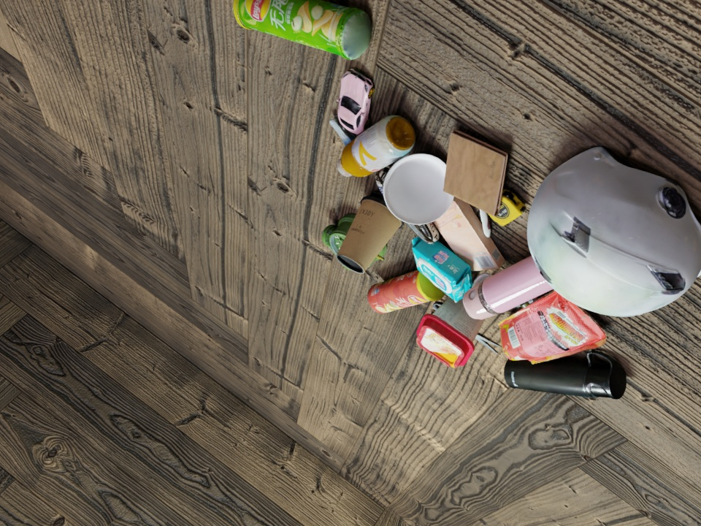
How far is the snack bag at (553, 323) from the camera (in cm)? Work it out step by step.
Edges: (501, 347), (596, 322)
True size parallel to the image plane ≈ 17.8 cm
Apparent size = sqrt((596 - 501)^2 + (347 - 322)^2) = 98 px
Focal length ≈ 670 px
Depth = focal length * true size / apparent size = 670 * 17.8 / 98 = 121.7 cm
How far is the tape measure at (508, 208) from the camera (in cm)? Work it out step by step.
Edges: (516, 194), (498, 225)
True size parallel to the image plane ≈ 5.6 cm
Apparent size = sqrt((516 - 498)^2 + (225 - 194)^2) = 36 px
Depth = focal length * true size / apparent size = 670 * 5.6 / 36 = 104.2 cm
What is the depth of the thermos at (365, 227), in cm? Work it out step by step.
Edges: (383, 199), (338, 260)
True size parallel to the image plane ≈ 14.2 cm
Apparent size = sqrt((383 - 338)^2 + (260 - 199)^2) = 76 px
Depth = focal length * true size / apparent size = 670 * 14.2 / 76 = 125.2 cm
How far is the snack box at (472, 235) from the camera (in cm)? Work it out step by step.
Edges: (453, 199), (498, 269)
True size parallel to the image plane ≈ 14.5 cm
Apparent size = sqrt((498 - 453)^2 + (269 - 199)^2) = 83 px
Depth = focal length * true size / apparent size = 670 * 14.5 / 83 = 117.0 cm
